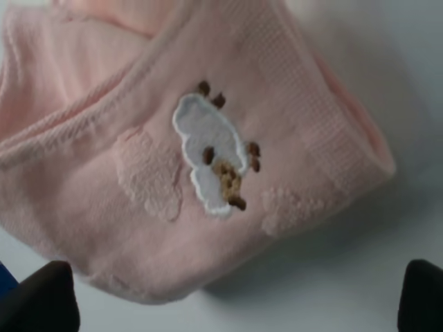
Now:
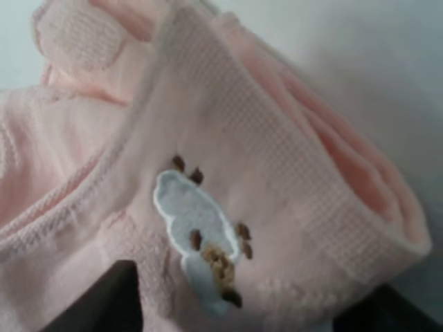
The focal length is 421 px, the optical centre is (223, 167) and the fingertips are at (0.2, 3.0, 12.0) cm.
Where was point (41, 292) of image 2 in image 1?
[56, 193]
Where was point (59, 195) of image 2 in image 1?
[78, 107]
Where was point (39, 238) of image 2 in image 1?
[57, 144]
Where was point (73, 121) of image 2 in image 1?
[84, 42]
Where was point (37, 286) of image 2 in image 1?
[53, 187]
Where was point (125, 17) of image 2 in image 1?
out of view
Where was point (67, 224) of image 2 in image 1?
[85, 134]
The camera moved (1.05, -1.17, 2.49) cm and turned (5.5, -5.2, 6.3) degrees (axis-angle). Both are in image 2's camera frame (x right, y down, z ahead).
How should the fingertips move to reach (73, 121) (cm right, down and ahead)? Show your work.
Match in image 1: (84, 42)
Lens distortion: small
Corrected for the turn = (84, 42) rotated by (-5.5, 5.2, -6.3) degrees = (118, 101)
Parallax in x = 118 − 73 = 45 px
Pixels from centre = 118 − 223 = -105 px
Depth = (focal length × move right − pixels from centre × move ahead) ÷ parallax = (421 × 1.05 − (-105) × 2.49) ÷ 45 = (442.05 − (-261.45)) ÷ 45 = 703.5 ÷ 45 = 15.6 cm
Right of the camera = (x − centre x) × depth ÷ focal length = (73 − 223) × 15.6 ÷ 421 = -5.6 cm
Down from the camera = (y − centre y) × depth ÷ focal length = (121 − 167) × 15.6 ÷ 421 = -1.7 cm
From the fingertips = (right, down, depth) − fingertips = (-5.6, -1.7, 15.6) − (0.2, 3.0, 12.0) = (-5.8, -4.7, 3.6) cm
Between the fingers? no
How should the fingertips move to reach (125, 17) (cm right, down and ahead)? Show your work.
Match in image 1: out of view, so can't triangulate
Depth by eye ≈ 14.4 cm
Right of the camera = (x − centre x) × depth ÷ focal length = (125 − 223) × 14.4 ÷ 421 = -3.4 cm
Down from the camera = (y − centre y) × depth ÷ focal length = (17 − 167) × 14.4 ÷ 421 = -5.1 cm
From the fingertips = (right, down, depth) − fingertips = (-3.4, -5.1, 14.4) − (0.2, 3.0, 12.0) = (-3.6, -8.1, 2.4) cm
Between the fingers? no
